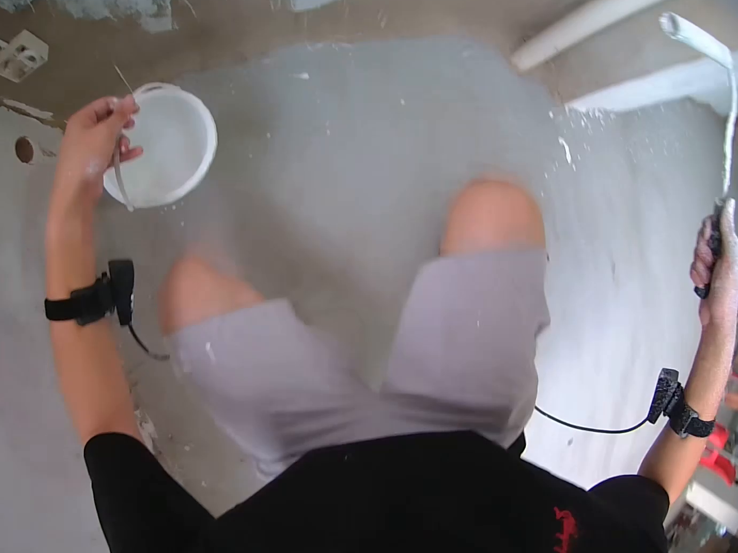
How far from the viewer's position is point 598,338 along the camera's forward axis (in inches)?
39.60

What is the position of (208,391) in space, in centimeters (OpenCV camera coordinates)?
(-20.7, 15.0, 37.2)

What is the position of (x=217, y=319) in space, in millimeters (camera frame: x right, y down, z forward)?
(-185, 52, 371)

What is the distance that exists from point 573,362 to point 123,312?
125.4 centimetres

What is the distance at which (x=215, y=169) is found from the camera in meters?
0.673

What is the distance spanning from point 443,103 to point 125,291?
2.735 ft

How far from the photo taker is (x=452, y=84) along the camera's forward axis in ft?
2.564

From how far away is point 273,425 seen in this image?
38.2 centimetres

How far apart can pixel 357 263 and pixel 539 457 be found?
996 mm

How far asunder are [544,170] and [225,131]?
899 millimetres

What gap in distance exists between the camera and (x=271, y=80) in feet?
2.195

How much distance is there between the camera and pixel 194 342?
364mm

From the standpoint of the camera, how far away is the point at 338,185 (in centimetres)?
74.3

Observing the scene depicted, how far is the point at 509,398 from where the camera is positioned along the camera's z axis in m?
0.340

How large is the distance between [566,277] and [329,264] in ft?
2.493

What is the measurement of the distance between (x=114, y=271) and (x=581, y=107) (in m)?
1.326

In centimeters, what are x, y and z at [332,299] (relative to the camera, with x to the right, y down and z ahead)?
(-8.1, 5.3, 73.7)

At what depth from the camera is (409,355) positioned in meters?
0.409
